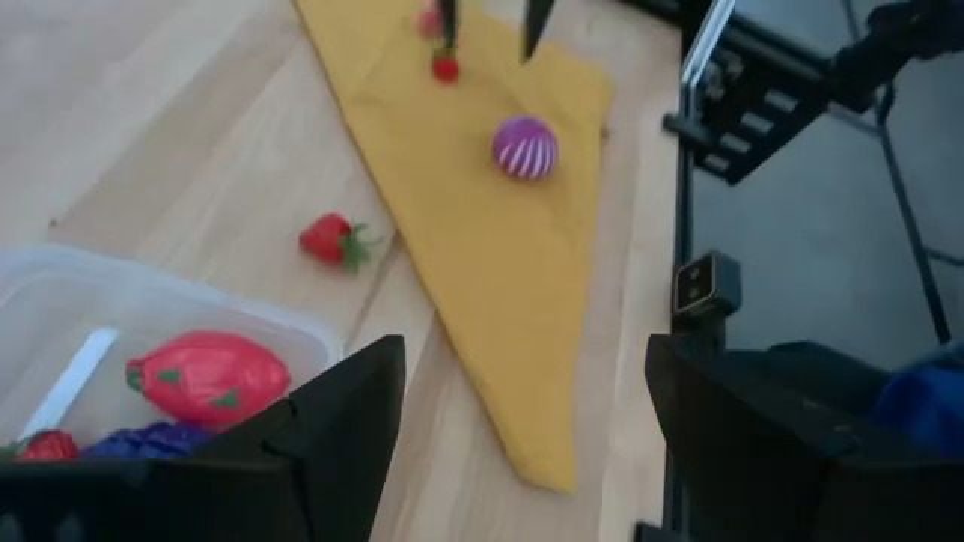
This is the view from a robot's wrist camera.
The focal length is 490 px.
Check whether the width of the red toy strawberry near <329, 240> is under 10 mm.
No
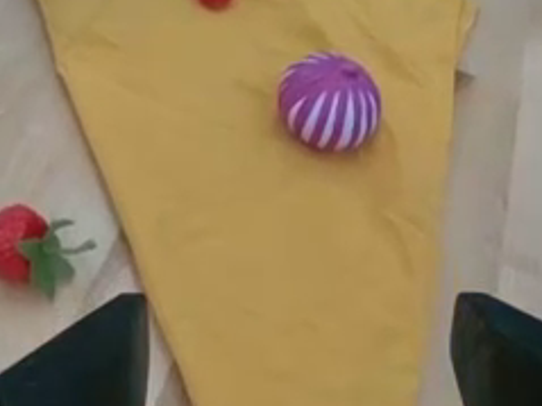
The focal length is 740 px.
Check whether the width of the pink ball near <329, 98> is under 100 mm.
Yes
